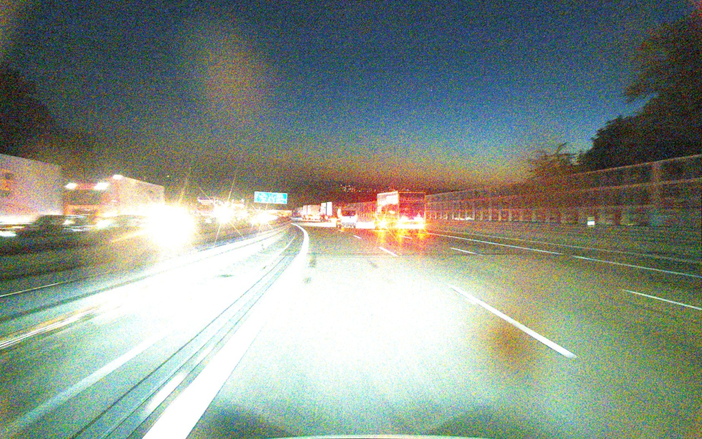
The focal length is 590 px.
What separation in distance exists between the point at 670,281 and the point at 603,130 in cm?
4956

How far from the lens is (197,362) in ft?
21.4

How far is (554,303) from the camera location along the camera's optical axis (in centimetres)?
1108

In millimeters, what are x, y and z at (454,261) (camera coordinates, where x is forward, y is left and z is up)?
(22477, -3717, -1647)

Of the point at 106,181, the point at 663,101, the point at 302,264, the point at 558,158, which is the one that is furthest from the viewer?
the point at 558,158

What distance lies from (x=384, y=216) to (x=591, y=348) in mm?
55118

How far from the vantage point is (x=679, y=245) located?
24100 mm

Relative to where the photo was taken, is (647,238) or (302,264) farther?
(647,238)

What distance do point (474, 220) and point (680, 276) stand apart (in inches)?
1616

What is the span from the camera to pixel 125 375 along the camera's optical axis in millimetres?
5786

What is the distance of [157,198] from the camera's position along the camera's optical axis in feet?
169

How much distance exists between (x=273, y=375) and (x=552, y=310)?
6.14m

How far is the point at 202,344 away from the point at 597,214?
106 ft

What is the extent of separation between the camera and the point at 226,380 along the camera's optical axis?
568 centimetres

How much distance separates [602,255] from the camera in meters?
26.1

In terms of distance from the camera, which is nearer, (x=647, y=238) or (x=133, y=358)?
(x=133, y=358)

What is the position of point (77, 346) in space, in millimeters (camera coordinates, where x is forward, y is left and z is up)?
(6387, 3023, -1348)

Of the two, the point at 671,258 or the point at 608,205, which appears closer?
the point at 671,258

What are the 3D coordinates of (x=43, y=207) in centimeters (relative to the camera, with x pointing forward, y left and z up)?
(2926, 1553, 41)

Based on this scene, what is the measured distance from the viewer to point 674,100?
117 feet

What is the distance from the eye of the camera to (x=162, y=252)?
9212mm

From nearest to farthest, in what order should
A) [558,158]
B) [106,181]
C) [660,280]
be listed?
[660,280], [106,181], [558,158]

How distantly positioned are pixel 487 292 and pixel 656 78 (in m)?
33.6
